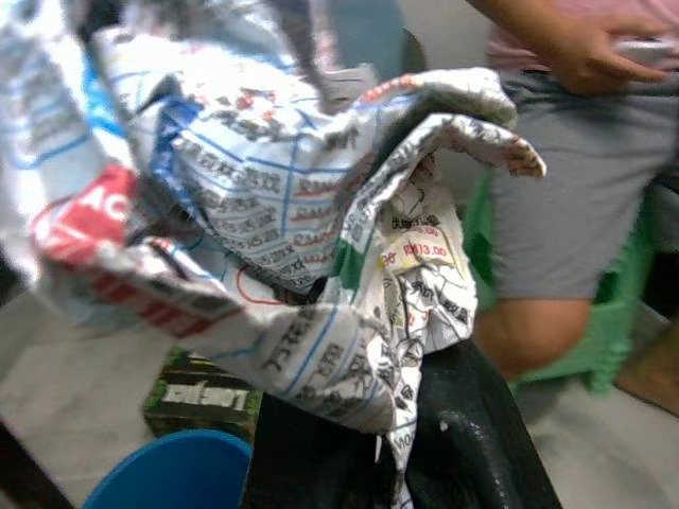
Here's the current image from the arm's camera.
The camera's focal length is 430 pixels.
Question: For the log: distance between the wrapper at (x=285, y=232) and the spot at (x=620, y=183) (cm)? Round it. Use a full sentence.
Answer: A straight line from the wrapper at (x=285, y=232) to the spot at (x=620, y=183) would be 67cm long.

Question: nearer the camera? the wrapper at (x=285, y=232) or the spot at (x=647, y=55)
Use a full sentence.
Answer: In the comparison between the wrapper at (x=285, y=232) and the spot at (x=647, y=55), the closer to the camera is the wrapper at (x=285, y=232).

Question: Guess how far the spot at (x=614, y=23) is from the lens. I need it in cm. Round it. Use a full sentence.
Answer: In camera coordinates, the spot at (x=614, y=23) has a depth of 54cm.

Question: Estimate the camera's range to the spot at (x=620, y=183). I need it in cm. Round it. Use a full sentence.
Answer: From the viewpoint of this photo, the spot at (x=620, y=183) is 60cm away.

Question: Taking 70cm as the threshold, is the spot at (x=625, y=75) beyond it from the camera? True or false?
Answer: false

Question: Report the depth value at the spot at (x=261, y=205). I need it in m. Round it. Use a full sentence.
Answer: The camera is separated from the spot at (x=261, y=205) by 0.06m.

